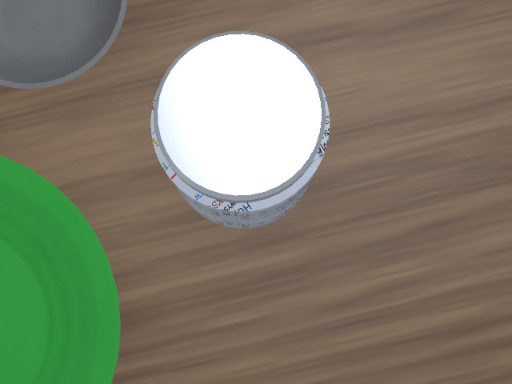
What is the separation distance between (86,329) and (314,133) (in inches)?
7.43

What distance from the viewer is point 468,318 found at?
511 mm

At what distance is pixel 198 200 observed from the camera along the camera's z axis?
404 millimetres

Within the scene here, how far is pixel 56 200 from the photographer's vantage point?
0.500m

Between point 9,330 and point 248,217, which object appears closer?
point 248,217

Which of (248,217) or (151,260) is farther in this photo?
(151,260)

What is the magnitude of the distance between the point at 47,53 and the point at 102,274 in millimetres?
132

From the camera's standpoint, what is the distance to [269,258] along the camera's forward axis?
515 mm

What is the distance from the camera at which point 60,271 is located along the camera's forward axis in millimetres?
504

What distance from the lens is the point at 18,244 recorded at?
1.672 ft

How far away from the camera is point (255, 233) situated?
51.6 cm

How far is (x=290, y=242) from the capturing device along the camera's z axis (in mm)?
516

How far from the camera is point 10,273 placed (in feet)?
1.672

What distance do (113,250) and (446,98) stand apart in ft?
0.685

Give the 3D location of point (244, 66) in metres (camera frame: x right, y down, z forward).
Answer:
(-0.005, -0.054, 0.391)

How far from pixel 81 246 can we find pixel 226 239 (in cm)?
8.0

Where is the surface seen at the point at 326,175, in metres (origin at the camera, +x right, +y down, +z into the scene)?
(0.040, -0.009, 0.520)

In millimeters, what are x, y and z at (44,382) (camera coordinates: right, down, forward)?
(-116, 104, 500)

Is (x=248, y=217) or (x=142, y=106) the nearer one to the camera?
(x=248, y=217)

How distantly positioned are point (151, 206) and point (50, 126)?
0.244 ft
